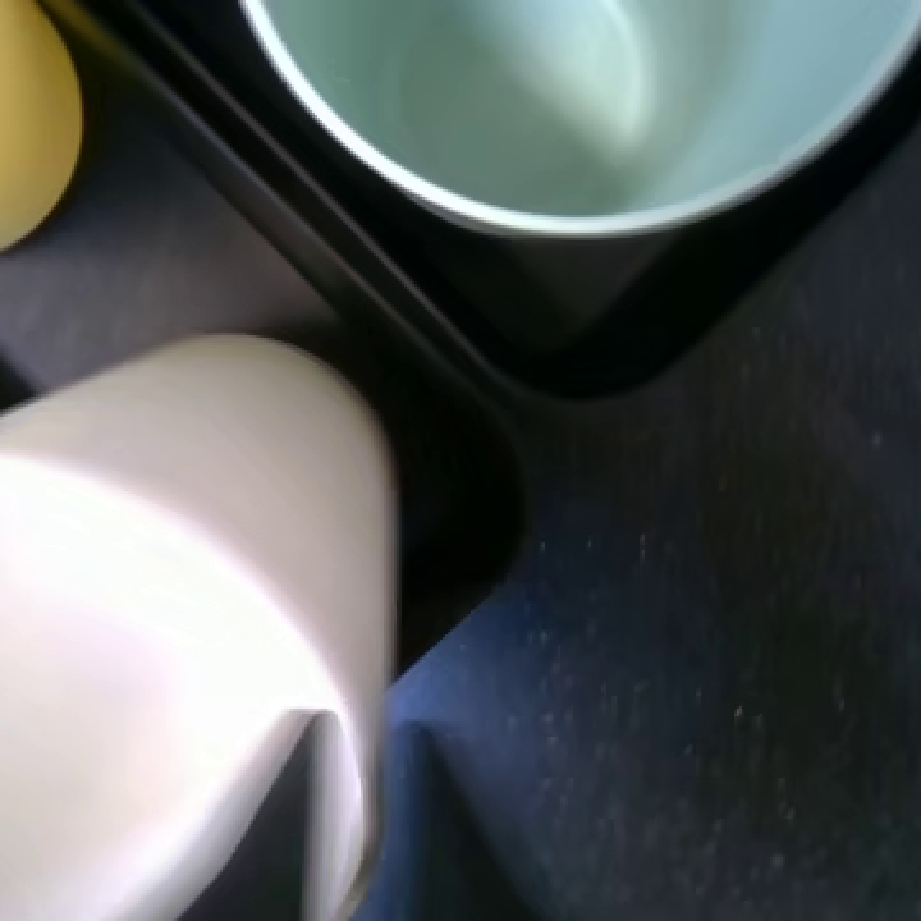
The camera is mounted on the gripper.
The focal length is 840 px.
[INFO] the pale green cup near column 574, row 103 horizontal offset from tool tip: right 1.5 in
[INFO] distance from camera to the pale green cup near column 574, row 103: 6.3 in
[INFO] the pale green cup near column 574, row 103 offset above or below gripper aim (wrist camera): up 2.4 in
